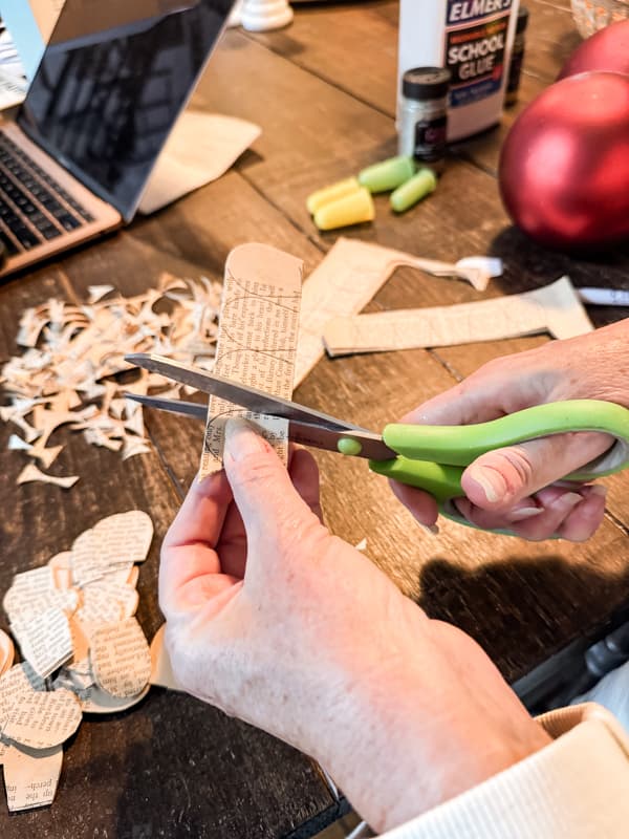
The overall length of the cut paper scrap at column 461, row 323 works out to 136 mm.
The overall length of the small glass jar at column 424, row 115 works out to 60 mm.
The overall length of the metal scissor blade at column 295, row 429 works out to 106 mm.
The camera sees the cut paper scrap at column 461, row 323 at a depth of 457 mm.
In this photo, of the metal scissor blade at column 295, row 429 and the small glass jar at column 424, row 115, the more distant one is the small glass jar.
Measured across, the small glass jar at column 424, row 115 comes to 29 mm.
